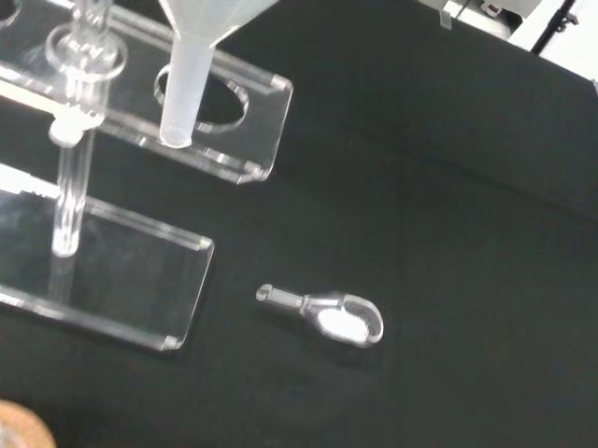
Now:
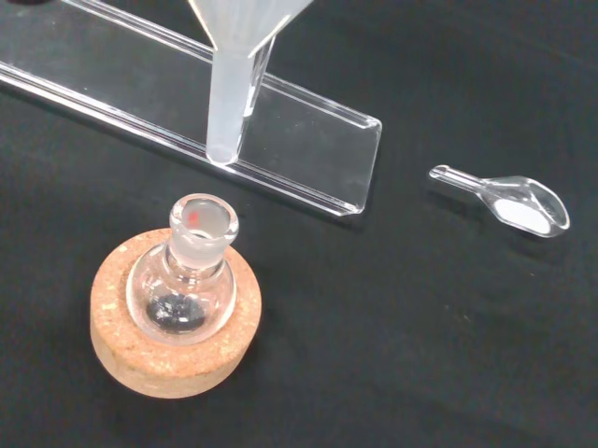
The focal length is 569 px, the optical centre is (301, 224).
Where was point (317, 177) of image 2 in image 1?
[140, 311]
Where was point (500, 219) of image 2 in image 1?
[321, 333]
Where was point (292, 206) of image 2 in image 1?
[113, 344]
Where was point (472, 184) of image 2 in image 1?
[295, 302]
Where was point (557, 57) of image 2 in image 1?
[400, 147]
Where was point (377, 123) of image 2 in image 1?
[210, 244]
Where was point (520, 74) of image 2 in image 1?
[362, 170]
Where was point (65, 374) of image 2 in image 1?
out of view
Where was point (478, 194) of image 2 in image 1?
[300, 312]
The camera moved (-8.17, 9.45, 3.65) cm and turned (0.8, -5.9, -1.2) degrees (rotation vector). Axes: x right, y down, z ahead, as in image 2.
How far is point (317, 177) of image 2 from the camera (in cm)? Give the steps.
Same point in image 1: (140, 311)
Lens distortion: small
Without the rotation = (140, 311) rotated by (-0.8, 5.9, 1.2) degrees = (200, 314)
Disparity in y = 314 - 177 = 137 px
Pixels from centre = 314 - 224 = 90 px
Depth = (focal length * move down - pixels from centre * move ahead) / disparity = (569 * 9.45 - 90 * 3.65) / 137 = (5377.05 - 328.5) / 137 = 5048.55 / 137 = 36.9 cm
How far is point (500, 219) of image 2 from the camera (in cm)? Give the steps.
Same point in image 1: (321, 333)
Lens distortion: small
Without the rotation = (321, 333) rotated by (-0.8, 5.9, 1.2) degrees = (378, 343)
Disparity in y = 343 - 219 = 124 px
Pixels from centre = 343 - 224 = 119 px
Depth = (focal length * move down - pixels from centre * move ahead) / disparity = (569 * 9.45 - 119 * 3.65) / 124 = (5377.05 - 434.35) / 124 = 4942.7 / 124 = 39.9 cm
